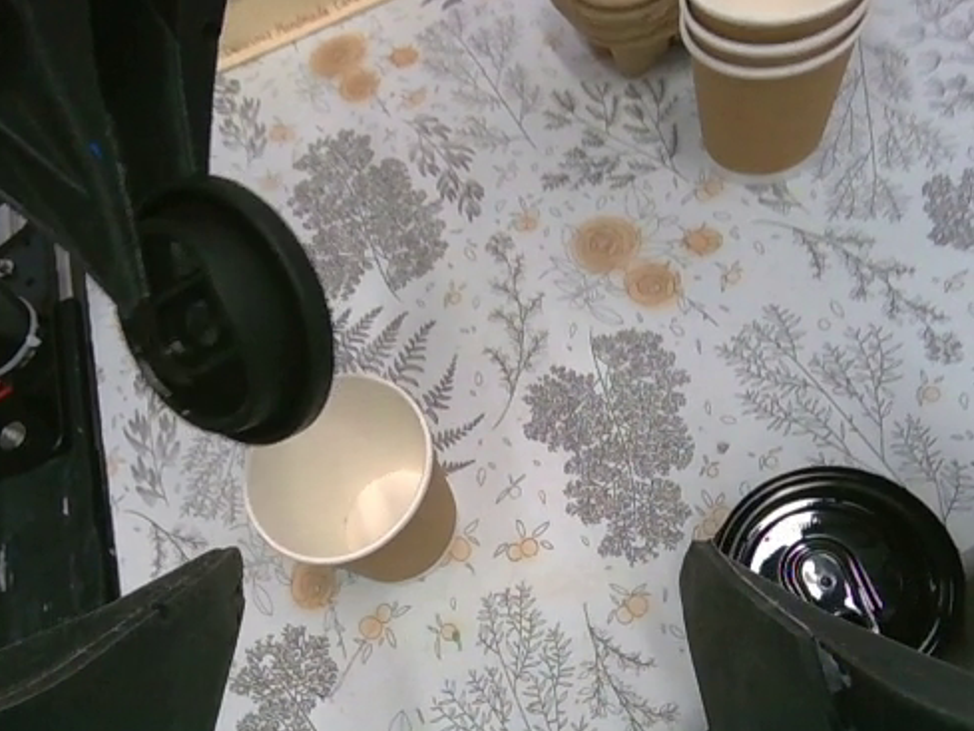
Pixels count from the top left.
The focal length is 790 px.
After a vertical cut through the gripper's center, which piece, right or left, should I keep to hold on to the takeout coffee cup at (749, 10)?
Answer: Right.
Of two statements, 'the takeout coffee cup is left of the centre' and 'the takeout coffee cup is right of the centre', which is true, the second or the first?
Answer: The second.
